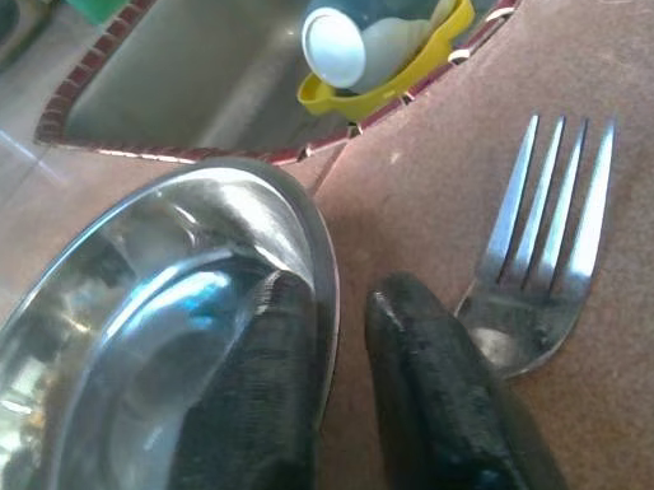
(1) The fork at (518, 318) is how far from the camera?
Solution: About 10.5 cm.
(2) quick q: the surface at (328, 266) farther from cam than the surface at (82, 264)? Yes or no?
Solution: No.
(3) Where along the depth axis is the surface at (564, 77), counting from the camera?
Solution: About 14.2 cm.
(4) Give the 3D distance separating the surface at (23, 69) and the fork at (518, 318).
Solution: About 70.5 cm.
